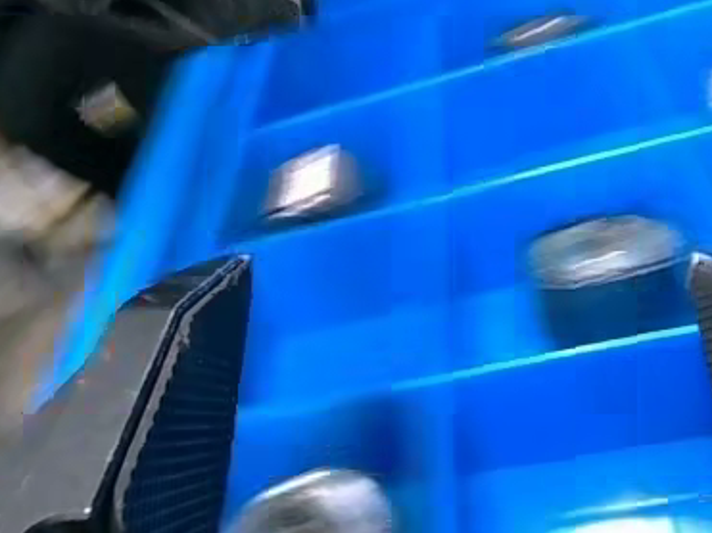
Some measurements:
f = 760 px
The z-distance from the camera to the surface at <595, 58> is 19 centimetres.
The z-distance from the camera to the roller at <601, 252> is 16 centimetres.
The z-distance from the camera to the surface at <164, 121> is 21 centimetres.
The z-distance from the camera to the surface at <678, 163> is 17 centimetres.
